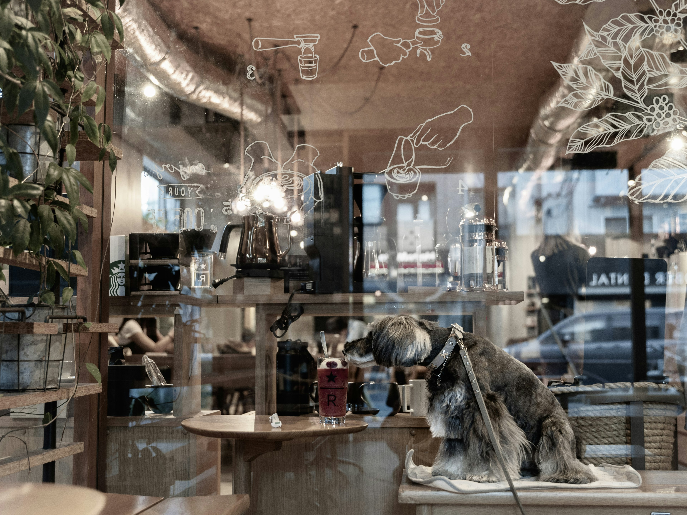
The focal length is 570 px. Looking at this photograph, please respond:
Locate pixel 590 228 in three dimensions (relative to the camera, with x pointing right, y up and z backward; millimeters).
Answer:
(977, 116, -2268)

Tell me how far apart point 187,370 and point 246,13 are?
1.54 meters

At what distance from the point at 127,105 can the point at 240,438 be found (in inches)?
60.1

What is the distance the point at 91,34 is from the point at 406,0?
1.35 metres

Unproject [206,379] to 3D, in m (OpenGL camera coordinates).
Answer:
(-0.57, -0.51, -2.40)

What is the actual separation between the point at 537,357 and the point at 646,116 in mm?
1062

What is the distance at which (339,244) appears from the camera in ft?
7.66

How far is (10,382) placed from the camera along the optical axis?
1.43m

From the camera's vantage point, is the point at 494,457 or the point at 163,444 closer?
the point at 494,457

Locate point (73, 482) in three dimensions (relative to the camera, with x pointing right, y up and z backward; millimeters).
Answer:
(-1024, -852, -2178)

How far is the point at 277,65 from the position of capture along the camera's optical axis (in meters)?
2.44

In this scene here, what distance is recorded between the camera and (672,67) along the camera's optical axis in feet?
7.53

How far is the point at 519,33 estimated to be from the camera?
92.4 inches

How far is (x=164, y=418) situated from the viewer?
2355 millimetres

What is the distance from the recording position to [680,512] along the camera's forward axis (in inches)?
64.4

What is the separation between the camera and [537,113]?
232cm

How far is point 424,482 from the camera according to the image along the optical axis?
1.71 m

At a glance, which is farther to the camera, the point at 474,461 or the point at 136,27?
the point at 136,27

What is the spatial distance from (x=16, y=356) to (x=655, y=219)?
7.36 ft

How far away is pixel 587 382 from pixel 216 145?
1779 mm

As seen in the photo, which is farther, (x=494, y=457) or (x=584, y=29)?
(x=584, y=29)
